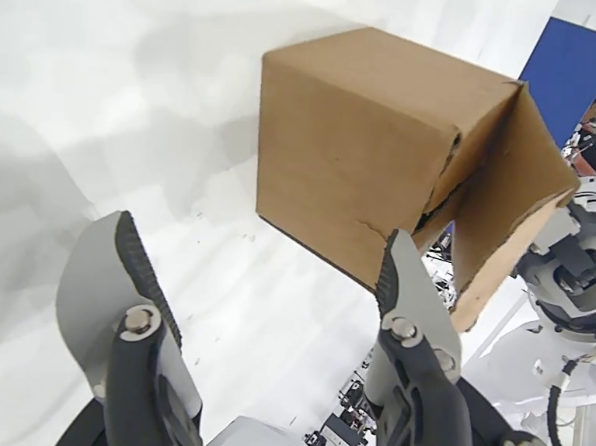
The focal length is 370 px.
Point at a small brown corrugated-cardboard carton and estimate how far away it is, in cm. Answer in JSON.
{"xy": [379, 131], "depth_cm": 12.8}
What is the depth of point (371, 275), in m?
0.168
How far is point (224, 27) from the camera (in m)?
0.120
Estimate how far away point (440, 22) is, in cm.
25.2
